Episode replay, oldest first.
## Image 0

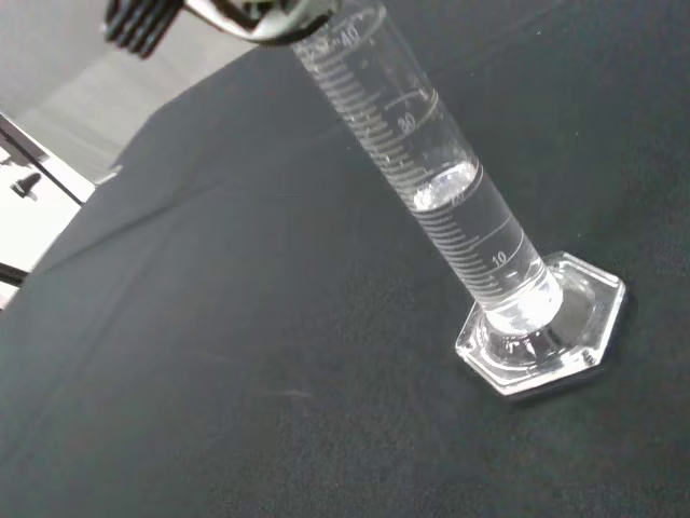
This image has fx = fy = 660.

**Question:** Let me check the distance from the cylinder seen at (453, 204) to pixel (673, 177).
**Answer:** 11.1cm.

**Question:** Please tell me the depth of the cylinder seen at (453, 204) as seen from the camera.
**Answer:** 19.8cm.

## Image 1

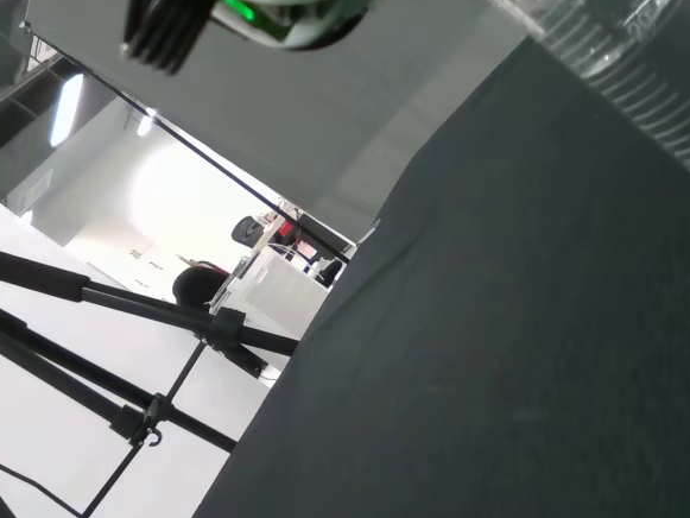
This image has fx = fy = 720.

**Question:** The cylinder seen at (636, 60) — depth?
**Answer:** 13.7cm.

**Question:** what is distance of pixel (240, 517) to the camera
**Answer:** 49.4cm.

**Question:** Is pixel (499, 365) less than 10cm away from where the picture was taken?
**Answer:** Nope.

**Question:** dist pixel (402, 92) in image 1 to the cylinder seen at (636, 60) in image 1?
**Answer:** 192.0cm.

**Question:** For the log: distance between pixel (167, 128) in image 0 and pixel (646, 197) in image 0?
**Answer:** 68.3cm.

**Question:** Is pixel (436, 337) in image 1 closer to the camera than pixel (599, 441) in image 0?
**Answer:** Nope.

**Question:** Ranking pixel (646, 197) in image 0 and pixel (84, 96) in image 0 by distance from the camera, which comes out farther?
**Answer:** Pixel (84, 96) in image 0.

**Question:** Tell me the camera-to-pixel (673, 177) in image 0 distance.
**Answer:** 25.6cm.

